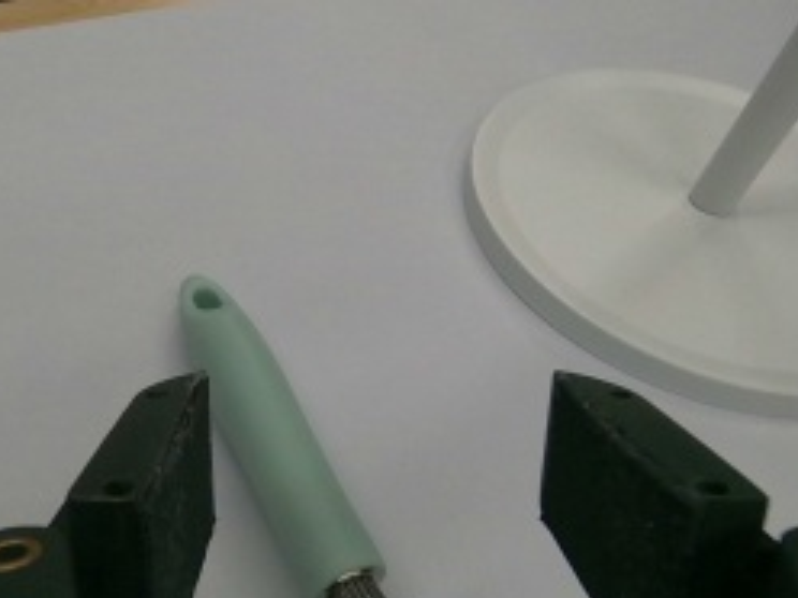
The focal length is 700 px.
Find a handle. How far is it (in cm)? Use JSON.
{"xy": [323, 538], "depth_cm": 17.4}
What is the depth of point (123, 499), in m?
0.070
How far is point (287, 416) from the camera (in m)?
0.197
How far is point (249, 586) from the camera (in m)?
0.191
